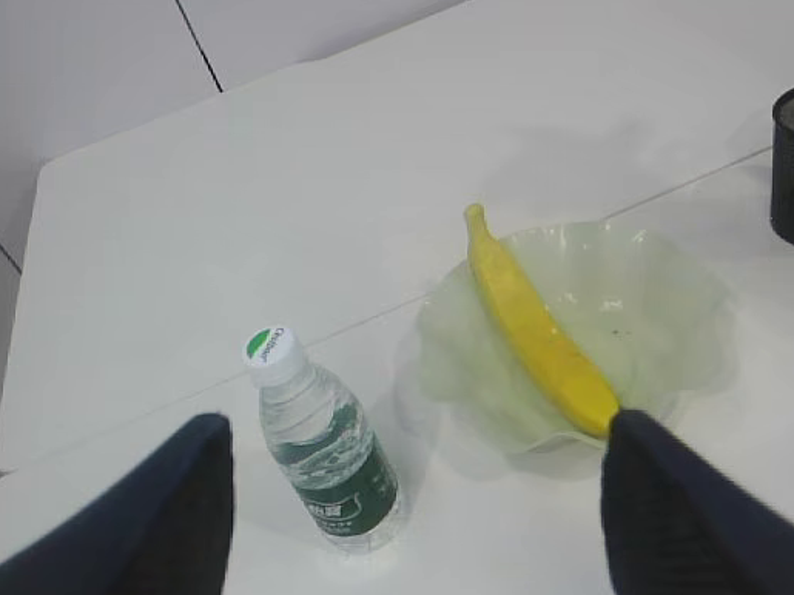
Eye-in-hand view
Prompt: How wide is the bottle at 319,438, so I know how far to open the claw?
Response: 2.2in

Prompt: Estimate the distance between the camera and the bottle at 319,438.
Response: 16.8in

